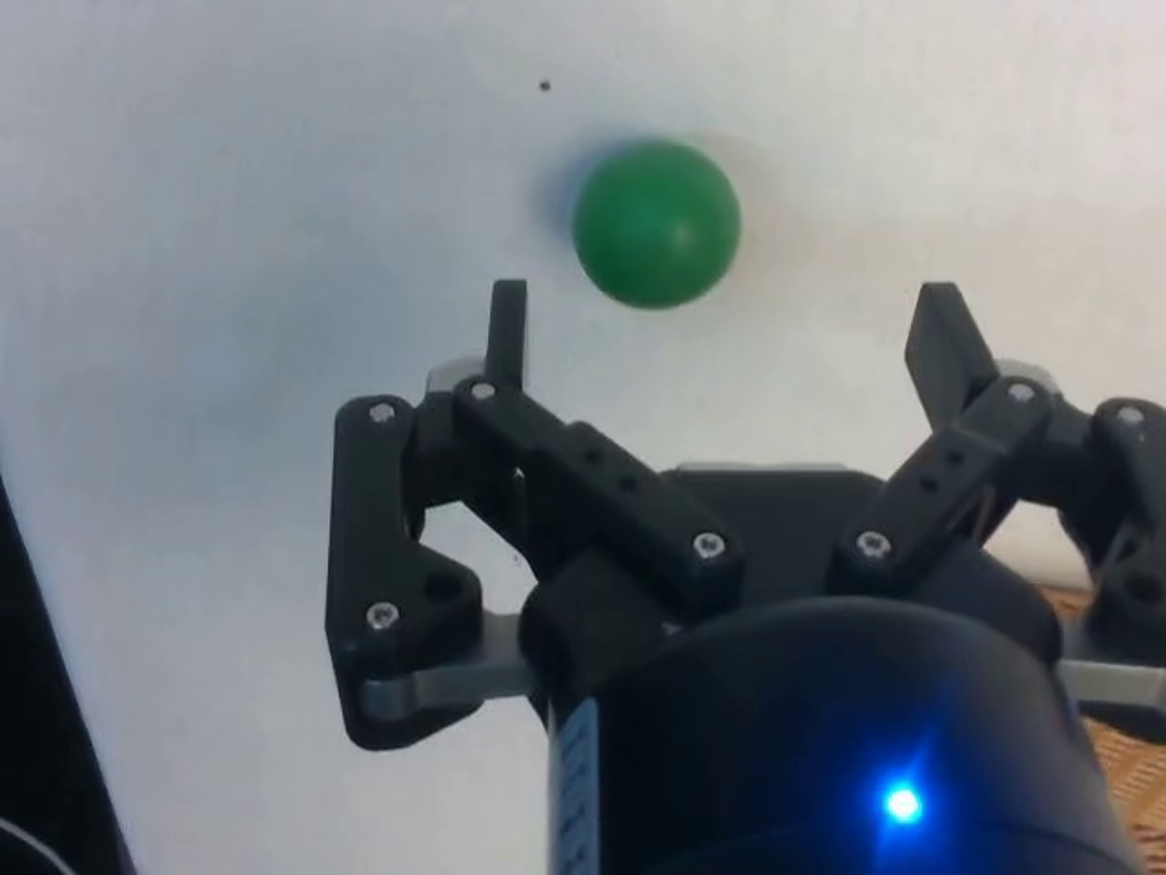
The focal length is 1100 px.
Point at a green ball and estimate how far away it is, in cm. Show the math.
Pixel: (658, 210)
Endpoints: (582, 263), (732, 188)
Span in pixels = √((732 - 582)² + (263 - 188)²) = 168 px
Actual span ≈ 4.4 cm
Depth = focal length × actual span / span in pixels = 1100 × 4.4 / 168 = 28.8 cm
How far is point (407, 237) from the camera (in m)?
0.33
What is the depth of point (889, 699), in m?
0.11
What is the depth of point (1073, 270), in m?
0.33
